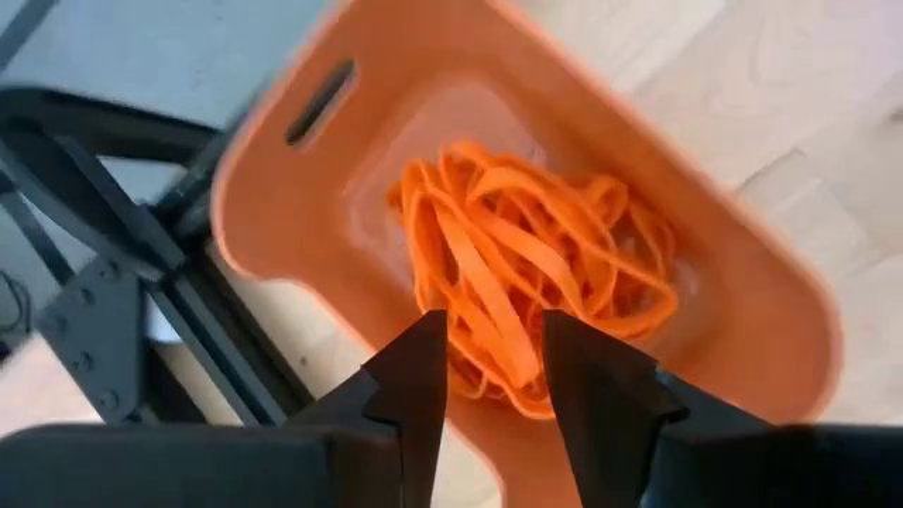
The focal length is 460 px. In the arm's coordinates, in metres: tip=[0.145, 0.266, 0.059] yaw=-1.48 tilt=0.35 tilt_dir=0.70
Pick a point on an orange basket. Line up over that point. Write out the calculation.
Orange basket: pixel (421, 75)
Spot straight below the gripper: (507, 318)
Error right in the image: about -0.032 m
Error up in the image: about 0.079 m
Image right, in the arm's axes = (cos(yaw), sin(yaw)) = (cos(-1.48), sin(-1.48)) = (0.091, -0.996)
Image up, in the arm's axes = (-sin(yaw), cos(yaw)) = (0.996, 0.091)
Move = error right * image right + error up * image up = -0.032 * (0.091, -0.996) + 0.079 * (0.996, 0.091) = (0.076, 0.039) m
New position = tip + move = (0.145, 0.266) + (0.076, 0.039) = (0.221, 0.305) m
Distance to move = sqrt(0.076^2 + 0.039^2) = 0.085 m
Lined up already (within 0.02 m)? 0.085 >= 0.02, so no
